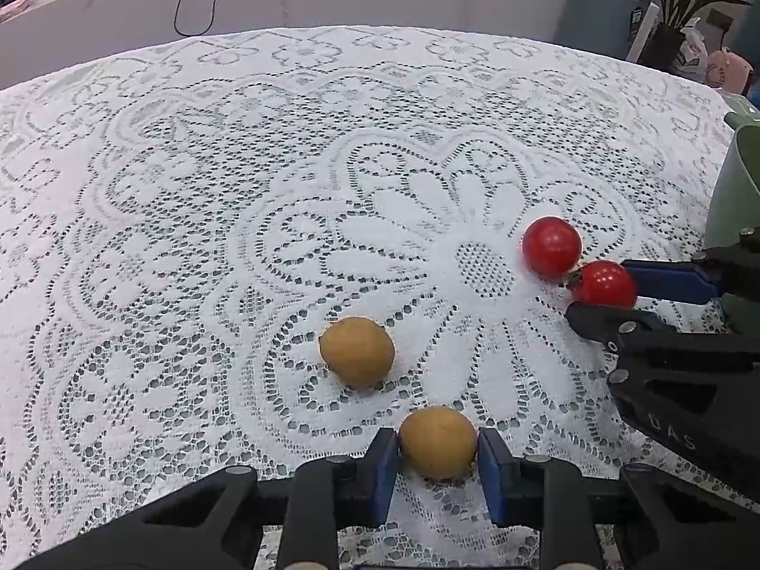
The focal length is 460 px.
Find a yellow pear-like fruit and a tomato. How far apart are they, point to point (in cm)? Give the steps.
Yellow pear-like fruit: at (438, 438), depth ≈ 14.5 cm
Tomato: at (551, 243), depth ≈ 21.4 cm
Offset in the image plane ≈ 9.3 cm
Depth offset = 21.4 - 14.5 = 6.9 cm
Straight-line distance = √(offset in the image plane² + depth offset²) = √(9.3² + 6.9²) = 11.6 cm
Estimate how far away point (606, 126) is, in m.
0.34
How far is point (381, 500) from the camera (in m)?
0.11
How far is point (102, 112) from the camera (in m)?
0.26
